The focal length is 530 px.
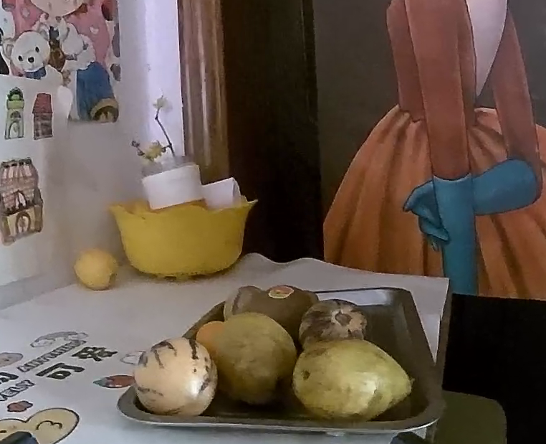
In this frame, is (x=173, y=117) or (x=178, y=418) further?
(x=173, y=117)

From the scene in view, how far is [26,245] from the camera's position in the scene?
2.019ft

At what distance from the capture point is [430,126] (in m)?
0.948

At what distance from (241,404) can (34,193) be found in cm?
43.6

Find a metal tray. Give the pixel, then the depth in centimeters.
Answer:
(409, 316), 46.4 centimeters

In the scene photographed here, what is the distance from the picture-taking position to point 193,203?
74.0 cm

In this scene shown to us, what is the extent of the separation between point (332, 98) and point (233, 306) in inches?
24.44

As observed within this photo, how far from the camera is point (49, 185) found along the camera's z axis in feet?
2.177

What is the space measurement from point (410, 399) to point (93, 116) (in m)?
0.616

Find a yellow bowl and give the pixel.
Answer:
(181, 237)

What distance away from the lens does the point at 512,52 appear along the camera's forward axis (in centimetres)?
87.5

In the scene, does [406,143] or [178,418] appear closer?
[178,418]

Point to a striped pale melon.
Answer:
[174, 375]

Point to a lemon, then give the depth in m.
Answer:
(95, 270), 0.673 m

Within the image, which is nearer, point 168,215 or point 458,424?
point 168,215

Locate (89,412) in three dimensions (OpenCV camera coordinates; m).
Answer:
(-0.122, 0.126, 0.329)

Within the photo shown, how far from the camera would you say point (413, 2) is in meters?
0.926

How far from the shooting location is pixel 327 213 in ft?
3.398

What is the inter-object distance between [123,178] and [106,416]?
554 mm

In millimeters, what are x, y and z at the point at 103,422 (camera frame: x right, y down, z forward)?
(-107, 126, 313)

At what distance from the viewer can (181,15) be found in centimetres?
84.8
